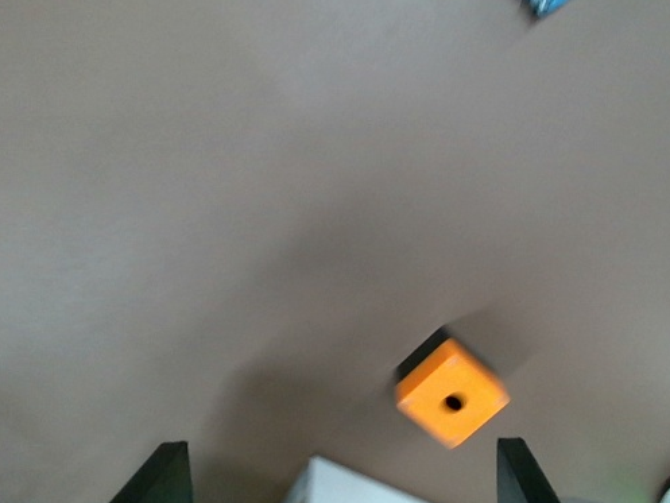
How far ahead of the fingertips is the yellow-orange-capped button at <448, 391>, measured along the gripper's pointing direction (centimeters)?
32 cm.

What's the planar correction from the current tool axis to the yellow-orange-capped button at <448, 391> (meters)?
0.08 m to the right, 0.10 m down.

